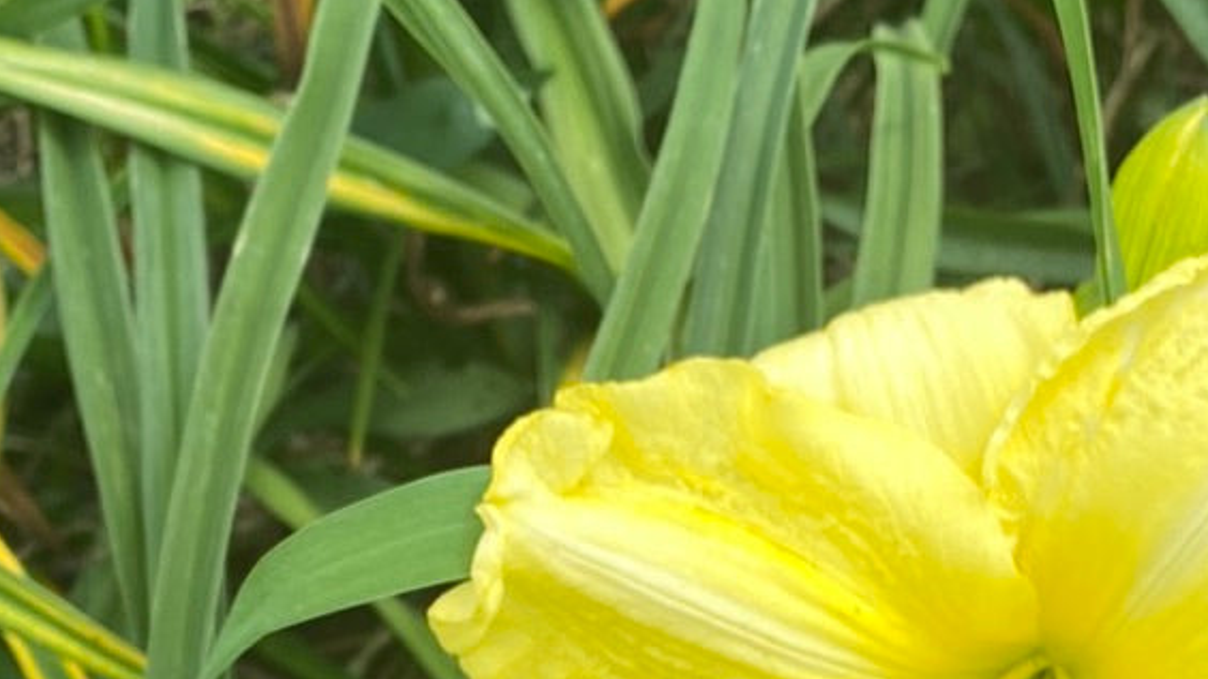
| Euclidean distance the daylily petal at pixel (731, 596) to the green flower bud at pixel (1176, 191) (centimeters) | 7.3 |
